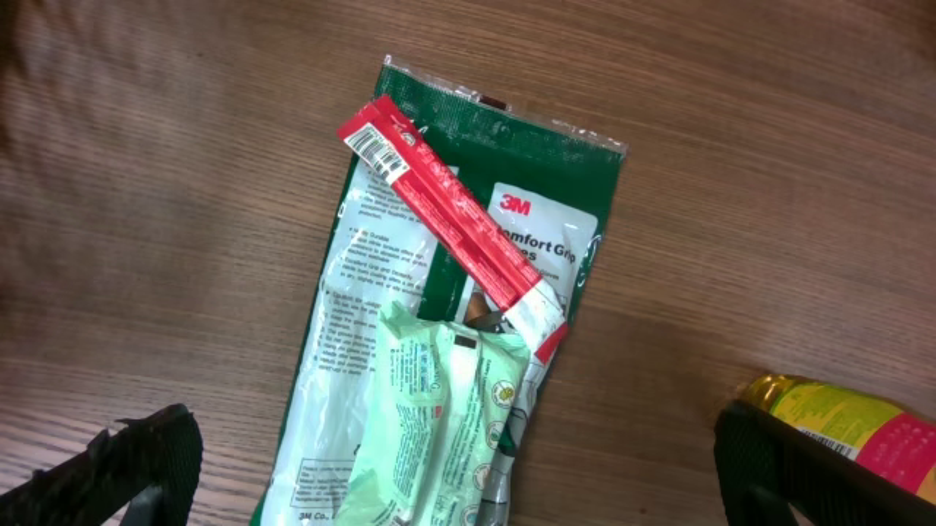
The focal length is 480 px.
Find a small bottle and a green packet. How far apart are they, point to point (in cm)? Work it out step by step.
Small bottle: pixel (872, 431), depth ≈ 21.2 cm
Green packet: pixel (449, 367), depth ≈ 21.9 cm
Difference in the image plane ≈ 19.3 cm
Depth difference = 21.9 - 21.2 = 0.7 cm
Total distance = sqrt(difference in the image plane^2 + depth difference^2) = sqrt(19.3^2 + 0.7^2) = 19.3 cm
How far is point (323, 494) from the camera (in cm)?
22.4
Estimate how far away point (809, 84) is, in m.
0.288
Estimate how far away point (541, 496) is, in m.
0.263
